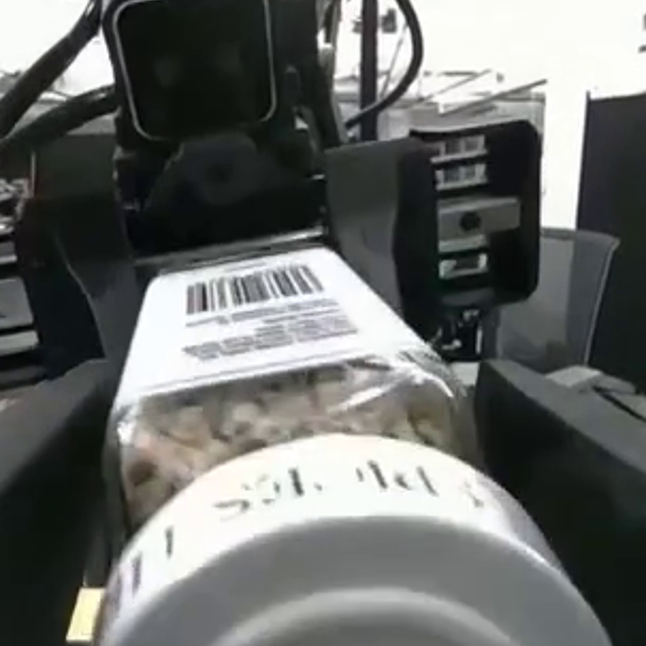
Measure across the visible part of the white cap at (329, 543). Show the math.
Real span ≈ 3.5 cm
Opposite edges: (133, 543), (542, 543)
Span in pixels = 542 − 133 = 409 px
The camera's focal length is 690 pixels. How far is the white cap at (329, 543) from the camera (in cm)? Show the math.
Depth = focal length × real span ÷ span in pixels = 690 × 3.5 ÷ 409 = 5.9 cm
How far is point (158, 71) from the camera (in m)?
0.196
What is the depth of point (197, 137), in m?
0.199
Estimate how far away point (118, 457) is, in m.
0.079
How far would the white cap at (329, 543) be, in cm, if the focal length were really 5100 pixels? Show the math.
Depth = focal length × real span ÷ span in pixels = 5100 × 3.5 ÷ 409 = 43.6 cm
